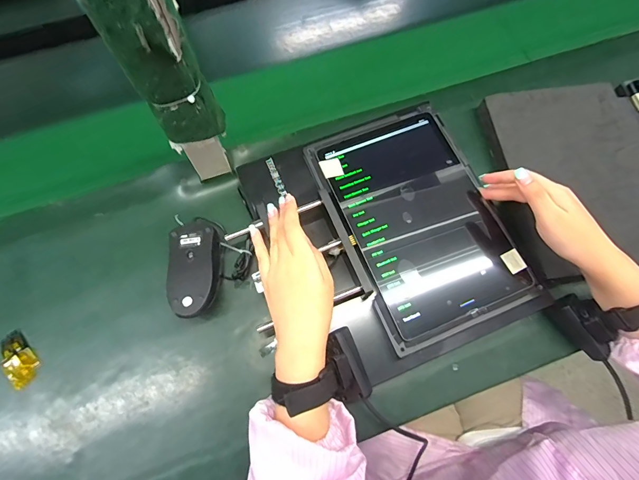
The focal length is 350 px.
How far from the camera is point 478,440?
0.485 metres

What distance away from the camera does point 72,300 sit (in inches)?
16.80

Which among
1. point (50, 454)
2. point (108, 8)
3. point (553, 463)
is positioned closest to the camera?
point (108, 8)

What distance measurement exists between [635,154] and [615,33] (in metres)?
0.243

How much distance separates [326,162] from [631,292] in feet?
1.140

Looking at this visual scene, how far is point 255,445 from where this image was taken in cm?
32.0

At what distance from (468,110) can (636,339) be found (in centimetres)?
34.7

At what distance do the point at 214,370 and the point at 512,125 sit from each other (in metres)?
0.494

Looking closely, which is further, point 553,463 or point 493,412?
point 493,412

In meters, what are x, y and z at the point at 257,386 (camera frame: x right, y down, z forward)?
(-0.070, 0.164, 0.396)

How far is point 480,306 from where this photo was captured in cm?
39.0

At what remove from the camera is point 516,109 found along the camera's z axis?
486 mm

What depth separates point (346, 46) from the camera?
1.867ft

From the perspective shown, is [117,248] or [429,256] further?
[117,248]

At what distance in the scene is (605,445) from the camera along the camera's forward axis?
0.952 feet

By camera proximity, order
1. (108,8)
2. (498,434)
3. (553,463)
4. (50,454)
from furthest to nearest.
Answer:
(498,434), (50,454), (553,463), (108,8)

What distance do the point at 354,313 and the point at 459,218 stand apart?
0.167 m

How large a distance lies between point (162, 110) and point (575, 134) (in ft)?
1.710

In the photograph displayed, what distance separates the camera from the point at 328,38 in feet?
1.900

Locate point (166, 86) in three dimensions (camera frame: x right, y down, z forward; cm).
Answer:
(-13.3, -13.4, 30.7)

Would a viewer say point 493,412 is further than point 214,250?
Yes

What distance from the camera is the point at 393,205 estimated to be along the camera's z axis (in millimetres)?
426

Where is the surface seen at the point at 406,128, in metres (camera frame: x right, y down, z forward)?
(0.116, -0.148, 0.465)
